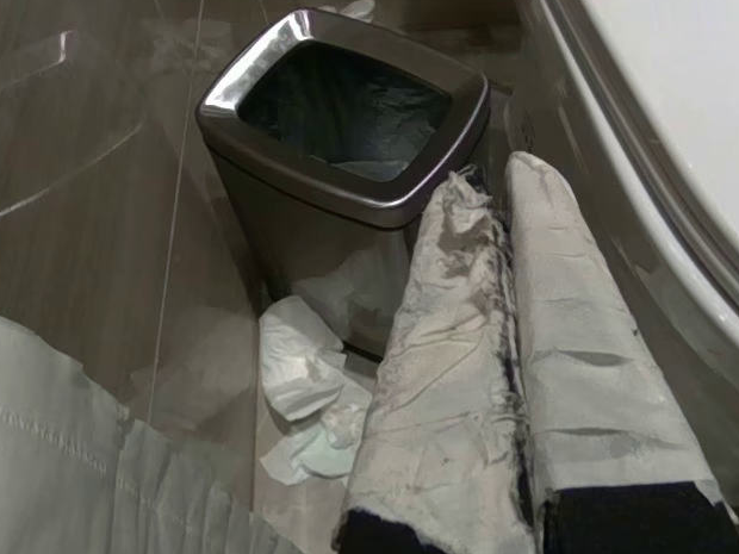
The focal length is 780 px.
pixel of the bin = (343, 126)
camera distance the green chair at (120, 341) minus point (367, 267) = not in view
